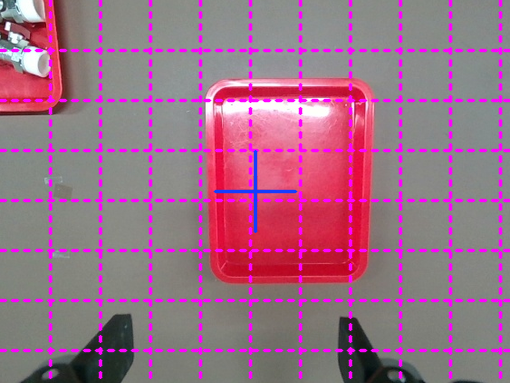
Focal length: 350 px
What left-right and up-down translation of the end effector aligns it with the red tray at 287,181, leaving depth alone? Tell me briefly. Correction is 2.3 inches to the right and 1.4 inches up.
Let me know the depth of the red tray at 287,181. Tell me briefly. The camera is 23.4 inches from the red tray at 287,181.
